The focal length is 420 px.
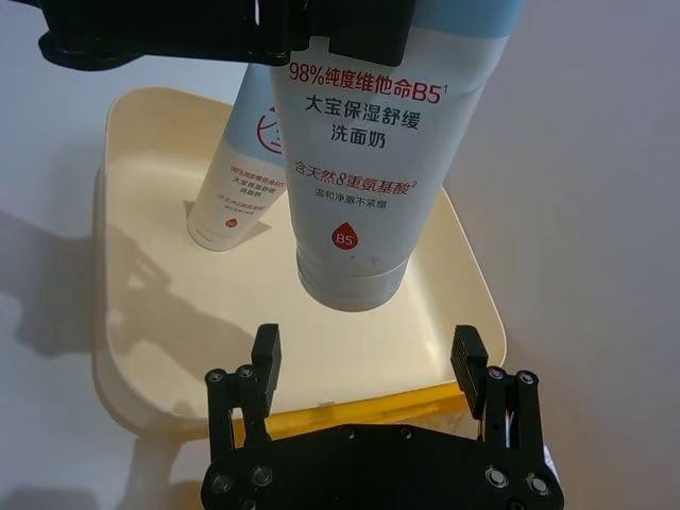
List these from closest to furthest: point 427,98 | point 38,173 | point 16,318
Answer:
point 427,98 → point 16,318 → point 38,173

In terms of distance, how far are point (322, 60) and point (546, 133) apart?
35.6 cm

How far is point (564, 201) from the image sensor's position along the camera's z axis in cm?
37.5

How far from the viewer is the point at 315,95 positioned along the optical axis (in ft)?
0.369

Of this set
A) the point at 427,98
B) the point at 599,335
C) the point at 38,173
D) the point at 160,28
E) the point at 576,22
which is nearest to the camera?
the point at 160,28

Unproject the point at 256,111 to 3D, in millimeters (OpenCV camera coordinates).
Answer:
(-52, -88, 255)

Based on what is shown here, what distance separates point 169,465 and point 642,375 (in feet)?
1.133

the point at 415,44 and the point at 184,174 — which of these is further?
the point at 184,174

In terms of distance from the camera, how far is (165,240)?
1.105 ft

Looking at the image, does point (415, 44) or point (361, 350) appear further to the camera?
point (361, 350)

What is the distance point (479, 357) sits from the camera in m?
0.154

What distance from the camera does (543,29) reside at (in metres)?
0.401

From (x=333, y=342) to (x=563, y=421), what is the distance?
21.1 centimetres

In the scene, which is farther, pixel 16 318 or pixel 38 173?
pixel 38 173

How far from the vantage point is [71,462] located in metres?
0.238

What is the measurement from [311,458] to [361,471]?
1.4 cm

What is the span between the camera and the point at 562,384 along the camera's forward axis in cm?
36.1

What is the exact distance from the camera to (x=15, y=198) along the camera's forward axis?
11.41 inches

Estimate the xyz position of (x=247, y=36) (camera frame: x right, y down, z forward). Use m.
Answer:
(-0.020, -0.045, 0.086)

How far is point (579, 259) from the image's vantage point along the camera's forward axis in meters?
0.360

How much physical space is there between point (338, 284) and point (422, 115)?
0.082 m

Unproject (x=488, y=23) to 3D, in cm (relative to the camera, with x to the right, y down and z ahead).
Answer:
(3.4, -5.3, 9.6)

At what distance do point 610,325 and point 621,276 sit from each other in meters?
0.041
